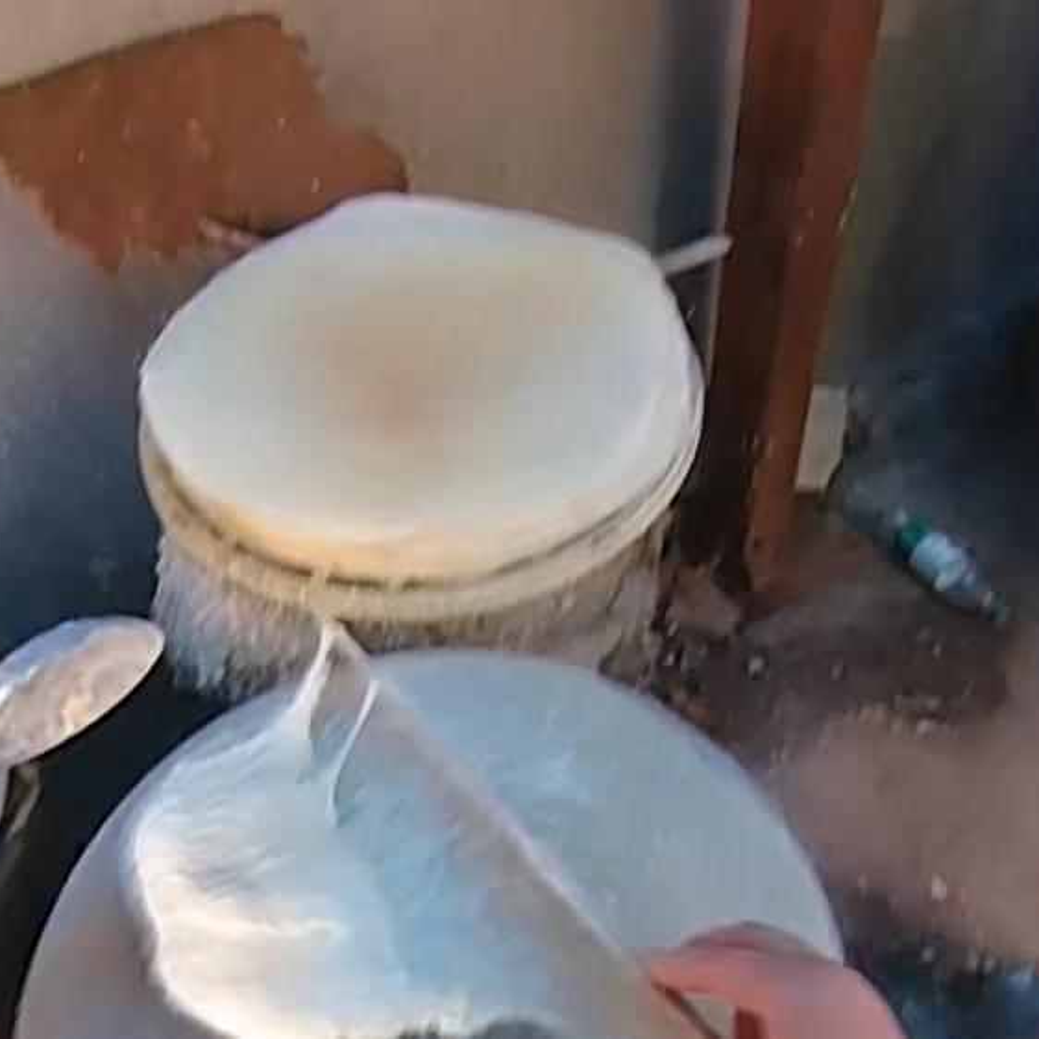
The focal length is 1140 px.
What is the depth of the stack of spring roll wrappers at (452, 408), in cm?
82.2
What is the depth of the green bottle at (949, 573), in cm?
171.3
